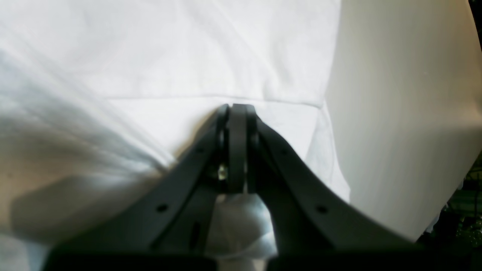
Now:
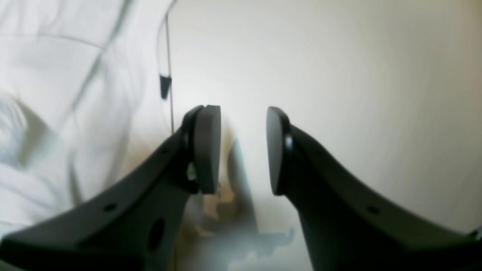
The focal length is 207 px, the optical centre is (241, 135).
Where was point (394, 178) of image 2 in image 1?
[397, 169]
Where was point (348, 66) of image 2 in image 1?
[358, 54]
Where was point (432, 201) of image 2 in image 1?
[420, 186]
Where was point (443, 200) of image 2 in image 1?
[425, 184]
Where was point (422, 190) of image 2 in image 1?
[414, 177]
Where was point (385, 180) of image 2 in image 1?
[391, 172]
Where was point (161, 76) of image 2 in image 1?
moved
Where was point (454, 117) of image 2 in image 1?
[426, 106]
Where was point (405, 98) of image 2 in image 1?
[398, 89]
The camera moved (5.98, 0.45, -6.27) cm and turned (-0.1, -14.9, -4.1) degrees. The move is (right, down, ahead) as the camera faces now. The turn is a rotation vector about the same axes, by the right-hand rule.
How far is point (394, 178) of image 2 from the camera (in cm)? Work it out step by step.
Same point in image 1: (397, 169)
Lens distortion: small
Corrected for the turn = (397, 169) rotated by (0.1, 14.9, 4.1) degrees = (501, 195)
Parallax in x = 501 - 394 = 107 px
Pixels from centre = 501 - 241 = 260 px
Depth = (focal length * move right - pixels from centre * move ahead) / parallax = (207 * 5.98 - 260 * (-6.27)) / 107 = (1237.86 - (-1630.2)) / 107 = 2868.06 / 107 = 26.8 cm
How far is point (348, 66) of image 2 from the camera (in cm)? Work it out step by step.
Same point in image 1: (358, 54)
Lens distortion: small
Corrected for the turn = (358, 54) rotated by (0.1, 14.9, 4.1) degrees = (451, 48)
Parallax in x = 451 - 348 = 103 px
Pixels from centre = 451 - 241 = 210 px
Depth = (focal length * move right - pixels from centre * move ahead) / parallax = (207 * 5.98 - 210 * (-6.27)) / 103 = (1237.86 - (-1316.7)) / 103 = 2554.56 / 103 = 24.8 cm
